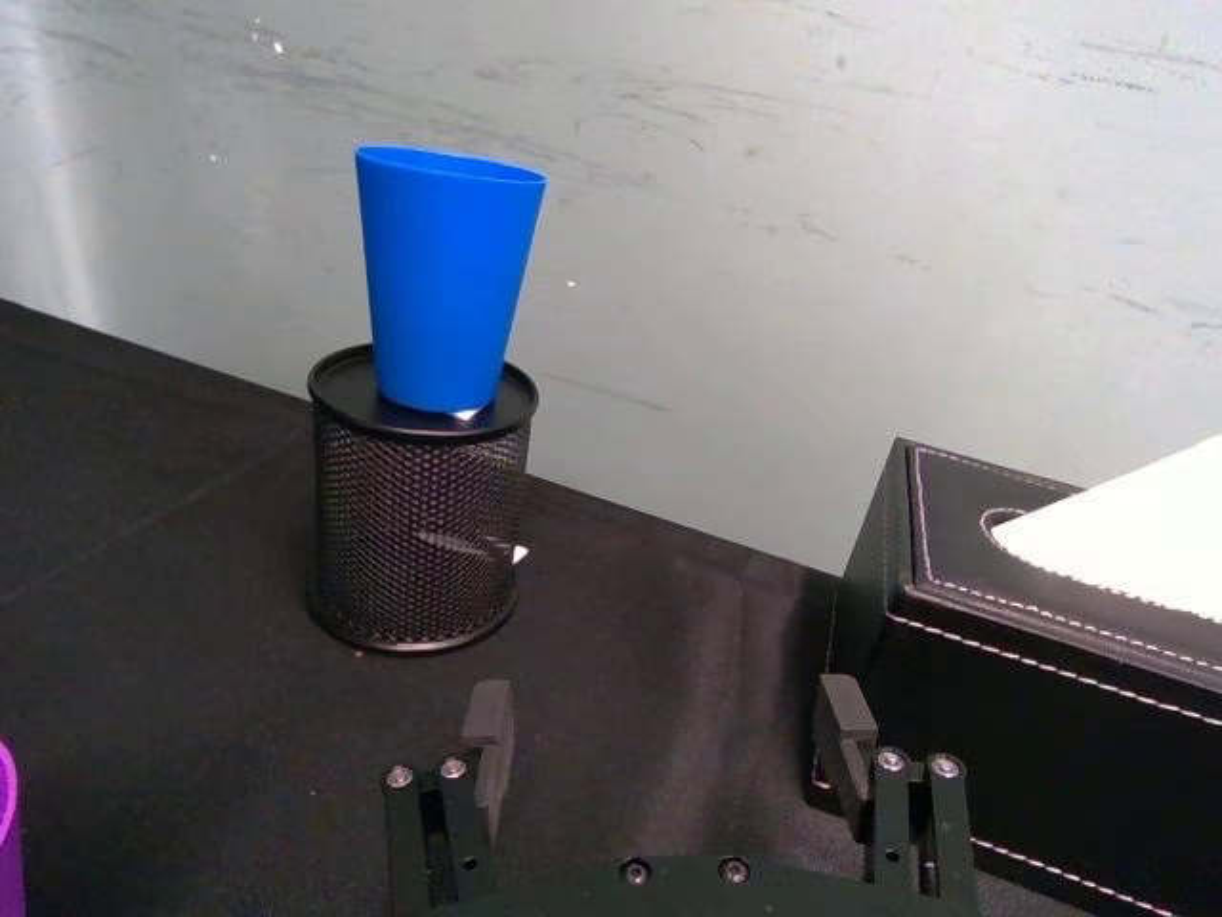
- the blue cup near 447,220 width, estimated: 5.0 cm
